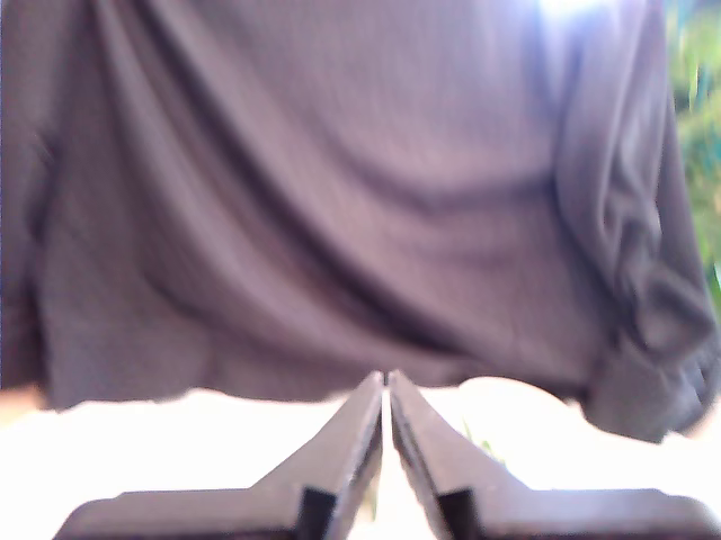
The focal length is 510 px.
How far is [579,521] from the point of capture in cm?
5.2

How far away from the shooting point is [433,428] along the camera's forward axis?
0.098m

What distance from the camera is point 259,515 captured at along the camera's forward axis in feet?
0.180

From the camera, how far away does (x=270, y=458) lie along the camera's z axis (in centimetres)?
39.3

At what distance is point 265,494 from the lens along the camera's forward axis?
0.059 metres

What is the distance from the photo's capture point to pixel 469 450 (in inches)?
3.55

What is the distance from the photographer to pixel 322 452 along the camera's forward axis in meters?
0.090
